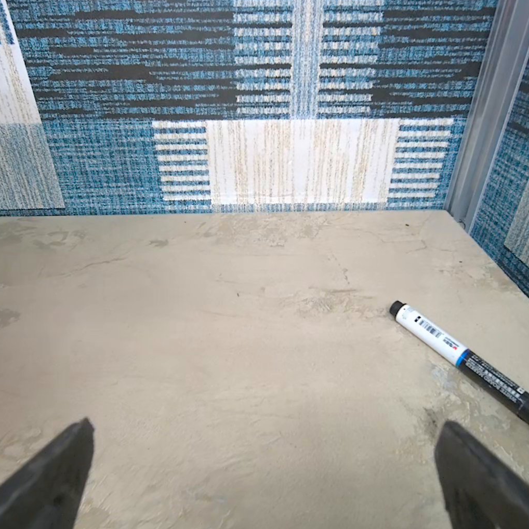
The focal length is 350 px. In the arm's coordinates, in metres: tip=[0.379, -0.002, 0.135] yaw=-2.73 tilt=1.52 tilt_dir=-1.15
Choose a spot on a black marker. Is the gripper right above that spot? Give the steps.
Black marker: pixel (488, 378)
Where the gripper would land: below the picture
Gap right in the picture ≈ 0.159 m
Gap up in the picture ≈ 0.113 m
Picture right, in the arm's axes = (cos(yaw), sin(yaw)) = (cos(-2.73), sin(-2.73)) = (-0.916, -0.400)
Picture up, in the arm's axes = (-sin(yaw), cos(yaw)) = (0.400, -0.916)
Move = gap right × picture right + gap up × picture up = 0.159 × (-0.916, -0.400) + 0.113 × (0.400, -0.916) = (-0.100, -0.167) m
New position = tip + move = (0.379, -0.002) + (-0.100, -0.167) = (0.279, -0.169) m
Length of the move = √((-0.100)² + (-0.167)²) = 0.195 m
Lined up (within 0.02 m)? 0.195 ≥ 0.02, so no
